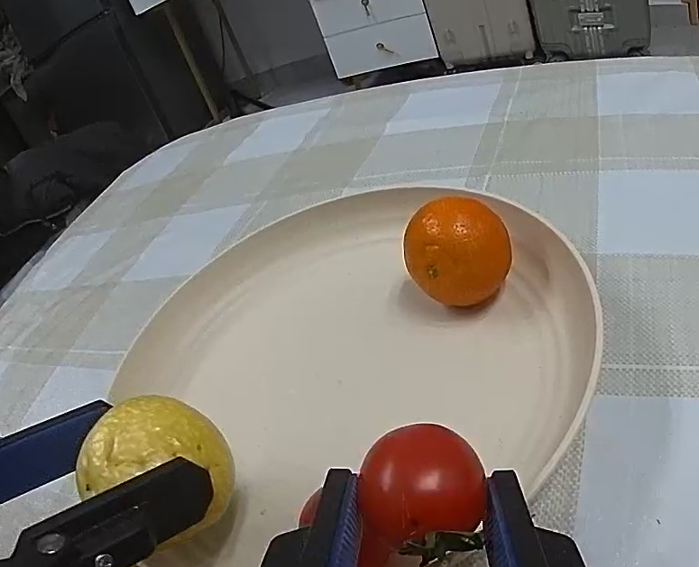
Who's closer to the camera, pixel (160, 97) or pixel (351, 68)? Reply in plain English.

Pixel (351, 68) sits closer.

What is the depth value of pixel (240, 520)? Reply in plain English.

Somewhere near 0.18 meters.

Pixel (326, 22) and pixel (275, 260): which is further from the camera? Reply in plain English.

I think pixel (326, 22).

